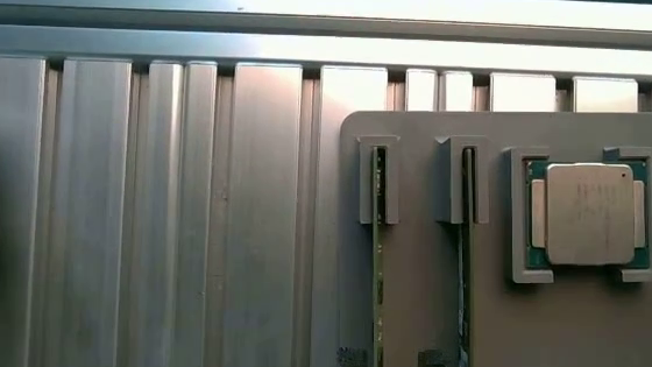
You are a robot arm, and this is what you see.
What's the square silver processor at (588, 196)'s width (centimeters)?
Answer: 3.8
